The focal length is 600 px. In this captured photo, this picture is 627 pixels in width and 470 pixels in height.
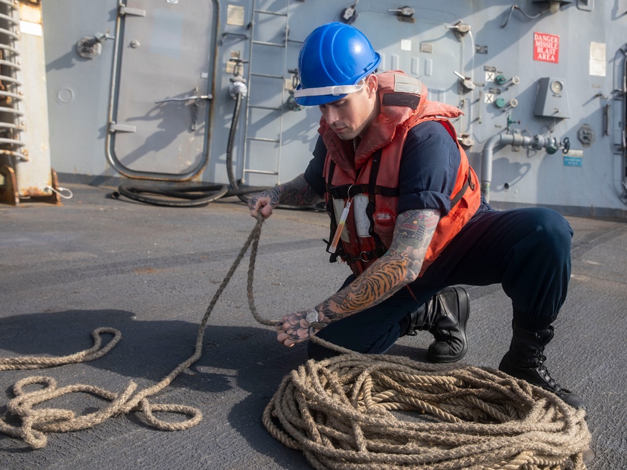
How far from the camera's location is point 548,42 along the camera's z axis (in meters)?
8.46

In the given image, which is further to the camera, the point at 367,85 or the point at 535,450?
the point at 367,85

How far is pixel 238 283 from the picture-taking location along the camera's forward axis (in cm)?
356

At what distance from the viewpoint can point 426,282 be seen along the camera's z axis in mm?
2289

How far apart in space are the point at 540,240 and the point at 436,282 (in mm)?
422

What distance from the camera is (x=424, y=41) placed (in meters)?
7.98

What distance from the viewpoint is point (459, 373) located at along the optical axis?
6.78ft

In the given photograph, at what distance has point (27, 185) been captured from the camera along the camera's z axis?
5.52m

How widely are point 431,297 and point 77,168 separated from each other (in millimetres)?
5592

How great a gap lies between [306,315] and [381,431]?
0.43 m

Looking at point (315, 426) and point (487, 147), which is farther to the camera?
point (487, 147)

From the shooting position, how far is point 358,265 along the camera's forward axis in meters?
2.32

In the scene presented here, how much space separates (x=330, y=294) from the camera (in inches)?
134

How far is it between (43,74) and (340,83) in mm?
4769

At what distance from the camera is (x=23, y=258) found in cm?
367

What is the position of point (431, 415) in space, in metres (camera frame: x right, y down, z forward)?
(0.40, 0.61, 2.01)

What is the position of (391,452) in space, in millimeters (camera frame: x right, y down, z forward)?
(214, 596, 1638)

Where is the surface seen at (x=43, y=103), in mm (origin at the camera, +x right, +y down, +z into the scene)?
(-2585, -1256, 5710)

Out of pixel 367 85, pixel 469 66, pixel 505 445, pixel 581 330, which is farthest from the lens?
pixel 469 66

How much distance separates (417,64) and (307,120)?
67.1 inches

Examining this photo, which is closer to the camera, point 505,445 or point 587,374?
point 505,445

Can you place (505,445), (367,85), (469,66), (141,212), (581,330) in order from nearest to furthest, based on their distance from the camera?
(505,445) → (367,85) → (581,330) → (141,212) → (469,66)

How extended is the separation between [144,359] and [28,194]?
3855mm
